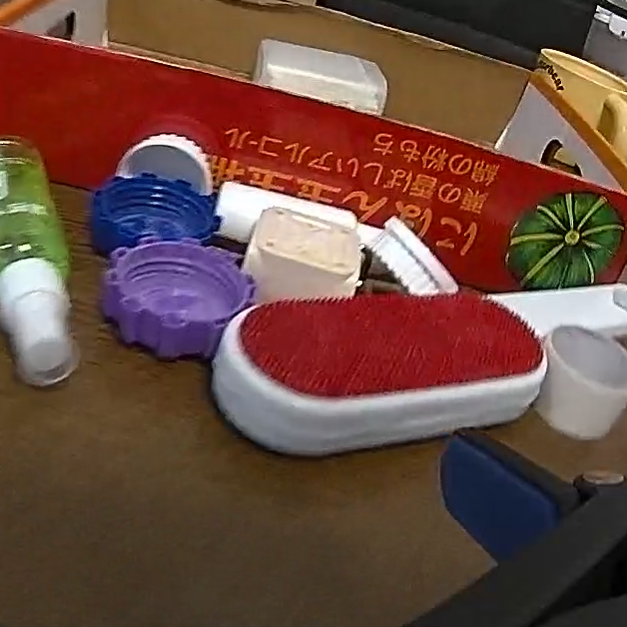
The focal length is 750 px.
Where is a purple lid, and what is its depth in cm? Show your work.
Position in the image: (169, 295)
Edge pixels: (101, 300), (253, 300)
Apparent span = 253 - 101 = 152 px
Physical span ≈ 5.3 cm
Distance from the camera = focal length · physical span / apparent span = 750 · 5.3 / 152 = 26.2 cm
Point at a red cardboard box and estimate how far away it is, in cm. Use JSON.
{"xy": [108, 56], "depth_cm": 31.0}
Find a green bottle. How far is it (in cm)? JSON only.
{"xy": [19, 237], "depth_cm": 25.6}
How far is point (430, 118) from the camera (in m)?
0.528
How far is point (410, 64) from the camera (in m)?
0.512
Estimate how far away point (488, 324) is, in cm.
26.8
